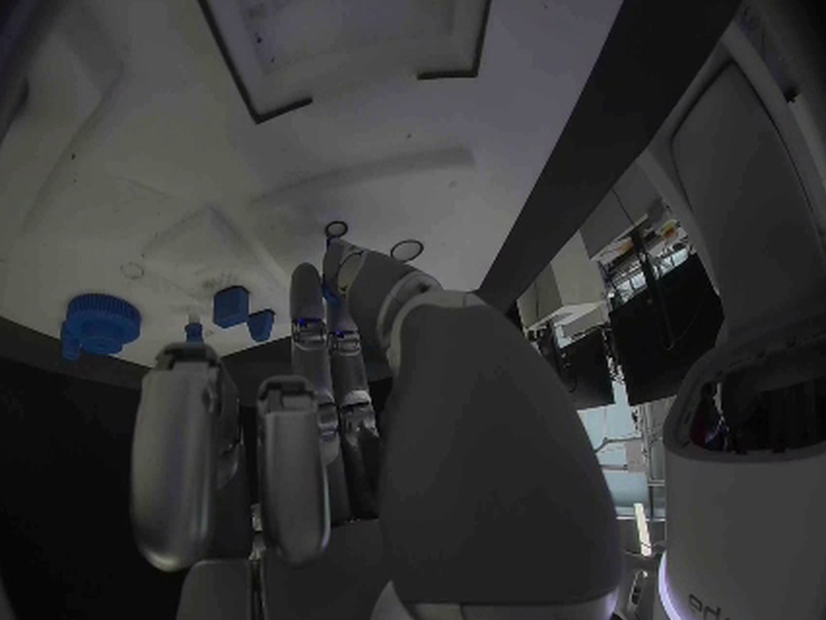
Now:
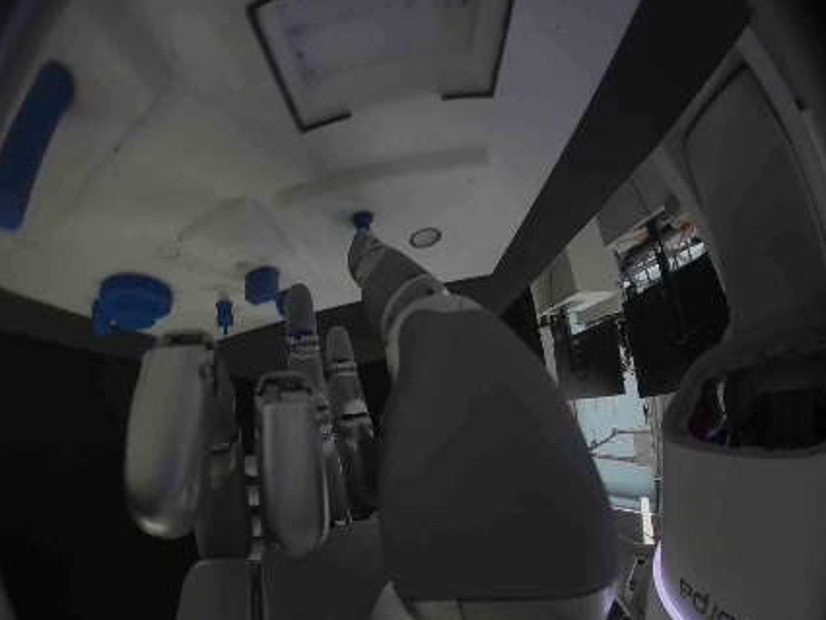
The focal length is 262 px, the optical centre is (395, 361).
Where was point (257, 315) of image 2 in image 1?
[229, 340]
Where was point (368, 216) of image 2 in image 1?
[342, 227]
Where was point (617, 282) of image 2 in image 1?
[601, 294]
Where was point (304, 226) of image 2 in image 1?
[273, 240]
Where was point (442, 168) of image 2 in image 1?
[421, 170]
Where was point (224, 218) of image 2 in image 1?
[187, 232]
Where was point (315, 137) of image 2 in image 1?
[280, 137]
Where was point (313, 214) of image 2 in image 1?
[282, 226]
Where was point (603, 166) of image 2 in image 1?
[593, 167]
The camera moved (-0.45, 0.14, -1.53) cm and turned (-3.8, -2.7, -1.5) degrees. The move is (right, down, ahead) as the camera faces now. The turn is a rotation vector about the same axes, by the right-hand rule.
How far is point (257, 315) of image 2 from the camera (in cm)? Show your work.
Same point in image 1: (229, 340)
Lens distortion: too large to triangulate
Depth ≈ 25.8 cm
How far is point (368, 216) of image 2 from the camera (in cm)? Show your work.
Same point in image 1: (342, 227)
Lens distortion: too large to triangulate
Depth ≈ 14.1 cm
